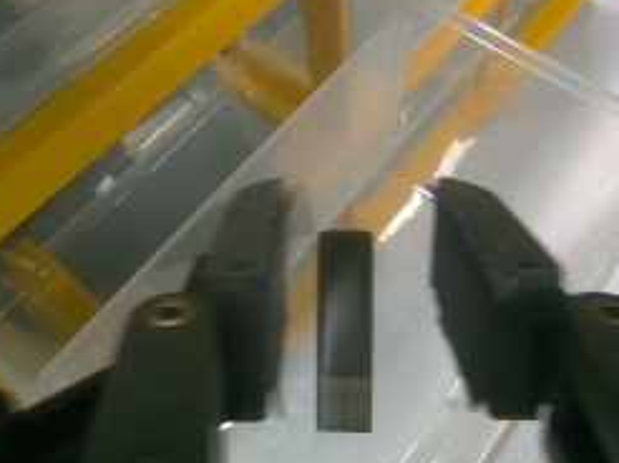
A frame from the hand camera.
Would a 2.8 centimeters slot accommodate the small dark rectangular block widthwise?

yes

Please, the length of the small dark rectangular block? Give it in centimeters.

approx. 5.9 centimeters

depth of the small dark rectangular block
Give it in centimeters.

approx. 16.2 centimeters

